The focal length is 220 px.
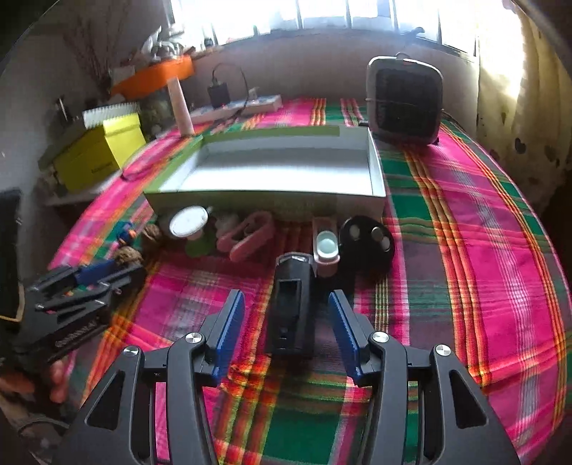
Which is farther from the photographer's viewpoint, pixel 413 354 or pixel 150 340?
pixel 150 340

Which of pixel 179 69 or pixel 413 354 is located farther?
pixel 179 69

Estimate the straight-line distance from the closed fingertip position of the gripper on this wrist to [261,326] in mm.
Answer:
26

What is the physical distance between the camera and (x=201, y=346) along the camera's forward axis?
0.237 ft

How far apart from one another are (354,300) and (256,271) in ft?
0.242

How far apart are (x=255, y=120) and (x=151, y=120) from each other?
0.386 metres

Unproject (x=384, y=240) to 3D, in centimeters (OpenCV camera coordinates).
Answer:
(7.1, 0.1, 14.6)

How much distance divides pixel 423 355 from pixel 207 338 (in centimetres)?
8.7

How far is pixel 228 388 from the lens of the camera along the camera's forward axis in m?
0.108

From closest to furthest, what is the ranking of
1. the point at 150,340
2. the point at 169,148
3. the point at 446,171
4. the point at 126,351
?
the point at 126,351 < the point at 150,340 < the point at 446,171 < the point at 169,148

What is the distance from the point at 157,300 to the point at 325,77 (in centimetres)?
65.5

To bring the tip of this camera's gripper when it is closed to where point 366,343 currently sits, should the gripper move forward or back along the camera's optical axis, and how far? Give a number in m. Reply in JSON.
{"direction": "back", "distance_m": 0.056}

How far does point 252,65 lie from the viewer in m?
0.509

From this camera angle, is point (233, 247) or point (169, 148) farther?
point (169, 148)

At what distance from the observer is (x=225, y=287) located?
15.7 cm

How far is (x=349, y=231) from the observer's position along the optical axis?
148 mm

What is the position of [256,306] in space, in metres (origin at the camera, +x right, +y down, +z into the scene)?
(-0.019, 0.045, 0.144)

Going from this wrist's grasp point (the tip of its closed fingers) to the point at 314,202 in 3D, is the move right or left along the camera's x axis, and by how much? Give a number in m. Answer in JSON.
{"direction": "right", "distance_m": 0.022}

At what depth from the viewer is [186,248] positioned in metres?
0.181

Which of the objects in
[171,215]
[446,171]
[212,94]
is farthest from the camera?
[212,94]

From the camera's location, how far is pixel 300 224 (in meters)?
0.188

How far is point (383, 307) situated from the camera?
0.130 metres

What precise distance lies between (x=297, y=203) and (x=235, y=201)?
0.181 ft

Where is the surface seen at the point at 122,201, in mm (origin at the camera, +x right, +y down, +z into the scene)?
(-258, -61, 279)

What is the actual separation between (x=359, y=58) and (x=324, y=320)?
2.147ft

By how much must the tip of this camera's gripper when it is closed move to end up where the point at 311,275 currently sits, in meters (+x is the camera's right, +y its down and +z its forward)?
(0.016, -0.014, 0.005)

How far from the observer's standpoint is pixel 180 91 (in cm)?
34.4
